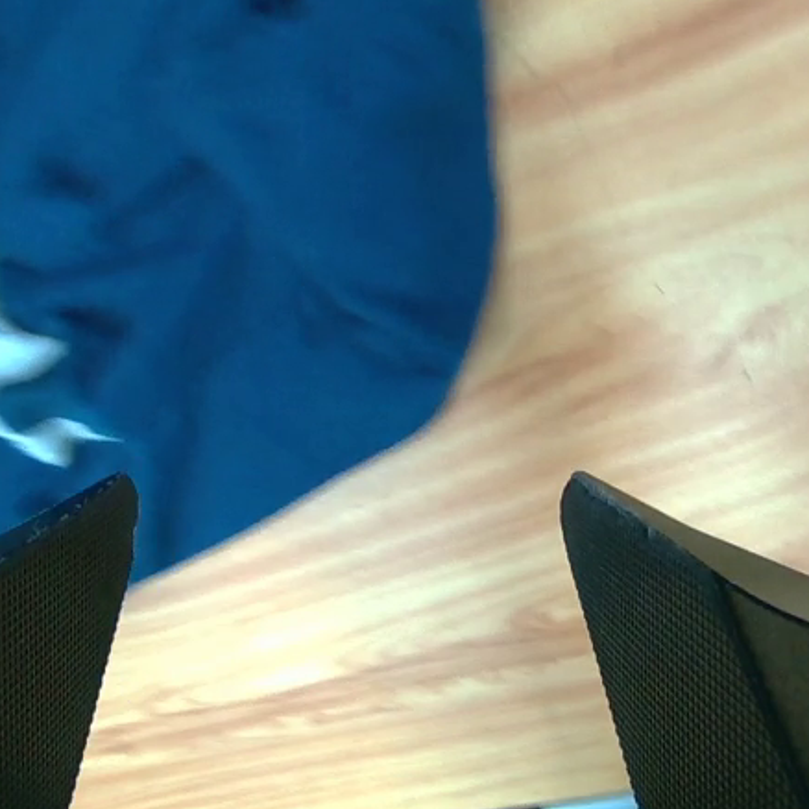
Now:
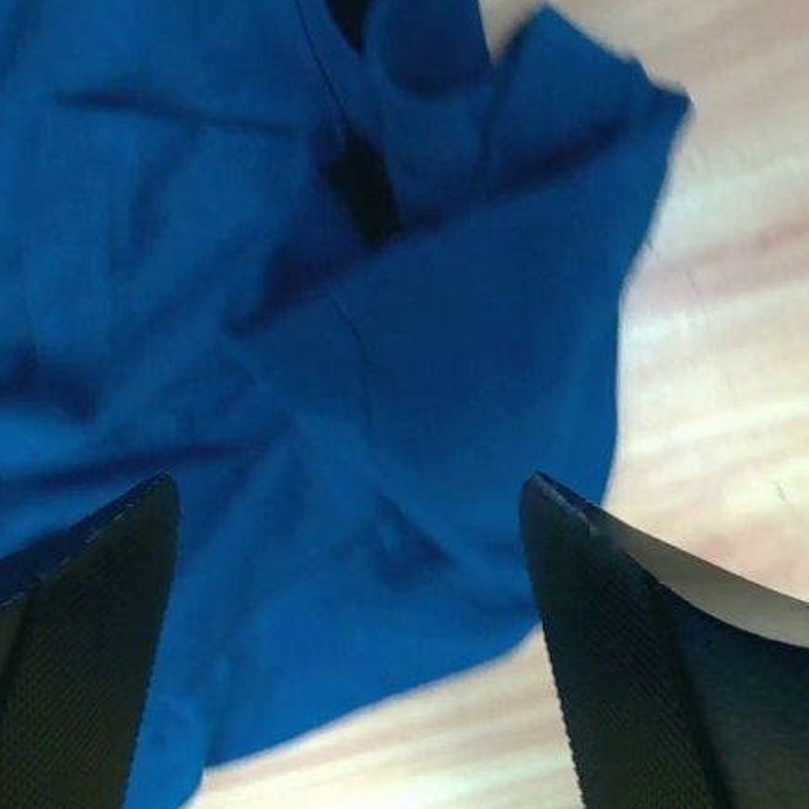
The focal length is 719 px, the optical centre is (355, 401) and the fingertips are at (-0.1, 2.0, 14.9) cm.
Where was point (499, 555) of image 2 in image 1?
[404, 314]
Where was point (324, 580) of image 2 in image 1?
[260, 353]
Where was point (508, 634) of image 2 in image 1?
[421, 405]
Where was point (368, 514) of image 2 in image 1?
[294, 284]
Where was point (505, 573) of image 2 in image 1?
[410, 334]
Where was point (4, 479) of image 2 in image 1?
[39, 271]
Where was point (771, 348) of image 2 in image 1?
[634, 148]
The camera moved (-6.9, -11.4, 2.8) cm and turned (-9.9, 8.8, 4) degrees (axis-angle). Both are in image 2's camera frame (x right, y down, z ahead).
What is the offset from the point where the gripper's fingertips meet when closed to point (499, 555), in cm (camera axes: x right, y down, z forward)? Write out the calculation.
Match in image 1: (404, 314)
Lens distortion: small
With the camera's turn undone = (404, 314) rotated by (9.9, -8.8, -4) degrees = (282, 184)
Disparity in y = 184 - 555 = -371 px
Pixels from centre = 184 - 401 = -217 px
Depth = (focal length * move down - pixels from centre * move ahead) / disparity = (719 * (-11.4) - (-217) * 2.8) / (-371) = (-8196.6 - (-607.6)) / (-371) = -7589 / (-371) = 20.5 cm
Right of the camera = (x - centre x) * depth / focal length = (499 - 355) * 20.5 / 719 = 4.1 cm
Down from the camera = (y - centre y) * depth / focal length = (555 - 401) * 20.5 / 719 = 4.4 cm
Offset = (right, down, depth) - fingertips = (4.1, 4.4, 20.5) - (-0.1, 2.0, 14.9) = (4.2, 2.4, 5.6) cm
Would the fingertips close on that exact spot? no
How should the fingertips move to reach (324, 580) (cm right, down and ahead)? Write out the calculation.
Match in image 1: (260, 353)
Lens distortion: small
With the camera's turn undone = (260, 353) rotated by (9.9, -8.8, -4) degrees = (132, 233)
Disparity in y = 233 - 580 = -347 px
Pixels from centre = 233 - 401 = -168 px
Depth = (focal length * move down - pixels from centre * move ahead) / disparity = (719 * (-11.4) - (-168) * 2.8) / (-347) = (-8196.6 - (-470.4)) / (-347) = -7726.2 / (-347) = 22.3 cm
Right of the camera = (x - centre x) * depth / focal length = (324 - 355) * 22.3 / 719 = -1.0 cm
Down from the camera = (y - centre y) * depth / focal length = (580 - 401) * 22.3 / 719 = 5.6 cm
Offset = (right, down, depth) - fingertips = (-1.0, 5.6, 22.3) - (-0.1, 2.0, 14.9) = (-0.9, 3.6, 7.4) cm
Would the fingertips close on that exact spot? no
